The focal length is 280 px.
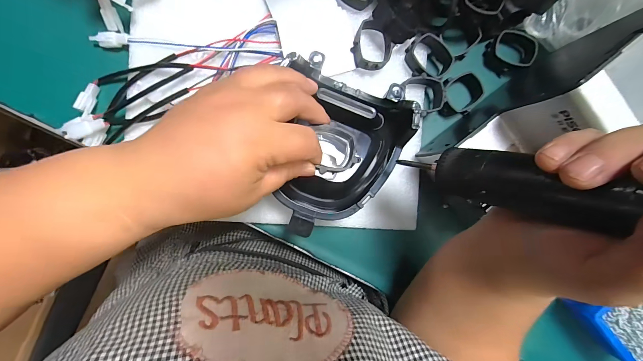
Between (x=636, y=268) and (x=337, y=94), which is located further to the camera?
(x=337, y=94)

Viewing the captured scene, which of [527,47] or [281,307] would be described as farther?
[527,47]

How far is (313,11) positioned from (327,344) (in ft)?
1.010

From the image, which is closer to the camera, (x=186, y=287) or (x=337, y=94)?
(x=186, y=287)

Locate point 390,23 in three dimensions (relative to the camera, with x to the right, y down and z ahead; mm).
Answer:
(67, -153, 273)

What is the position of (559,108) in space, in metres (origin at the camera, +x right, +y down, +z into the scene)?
(0.164, -0.050, 0.193)

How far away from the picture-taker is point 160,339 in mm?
169

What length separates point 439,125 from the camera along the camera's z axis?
32.2cm

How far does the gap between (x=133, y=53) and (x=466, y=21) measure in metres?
0.357

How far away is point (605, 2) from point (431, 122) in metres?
0.184

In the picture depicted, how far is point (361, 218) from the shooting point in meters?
0.303

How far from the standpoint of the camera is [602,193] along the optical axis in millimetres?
126

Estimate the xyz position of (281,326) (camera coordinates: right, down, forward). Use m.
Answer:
(-0.029, 0.105, 0.200)

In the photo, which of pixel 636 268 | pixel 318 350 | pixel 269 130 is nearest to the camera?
pixel 636 268

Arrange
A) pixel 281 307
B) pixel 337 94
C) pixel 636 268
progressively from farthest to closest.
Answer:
pixel 337 94
pixel 281 307
pixel 636 268

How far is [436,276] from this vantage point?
0.232 m

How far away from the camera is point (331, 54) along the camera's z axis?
29.5 centimetres

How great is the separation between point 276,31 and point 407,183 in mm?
210

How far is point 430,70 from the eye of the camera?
31.9 centimetres

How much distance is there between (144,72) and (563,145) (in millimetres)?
342

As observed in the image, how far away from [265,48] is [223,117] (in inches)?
6.35

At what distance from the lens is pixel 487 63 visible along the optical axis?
0.322 metres

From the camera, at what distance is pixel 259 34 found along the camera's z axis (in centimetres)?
28.5
